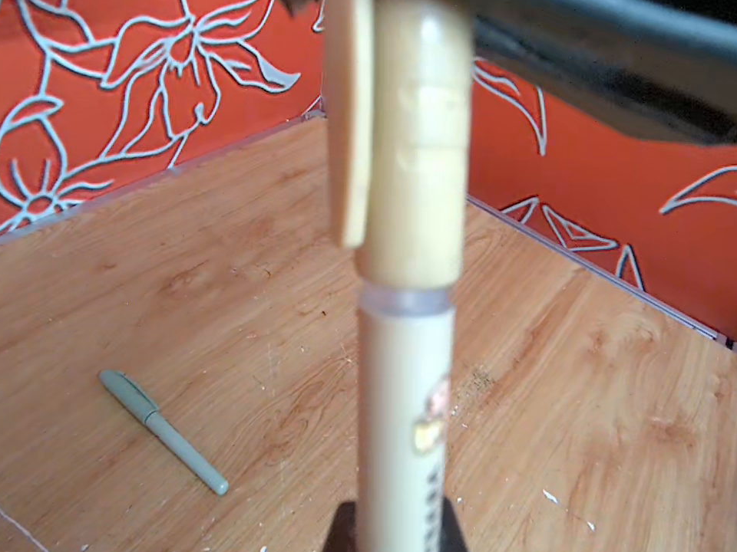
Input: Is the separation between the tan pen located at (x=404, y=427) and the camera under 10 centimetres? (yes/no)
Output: yes
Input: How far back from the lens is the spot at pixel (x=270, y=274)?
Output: roughly 55 centimetres
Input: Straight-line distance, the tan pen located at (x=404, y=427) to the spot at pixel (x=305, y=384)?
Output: roughly 40 centimetres
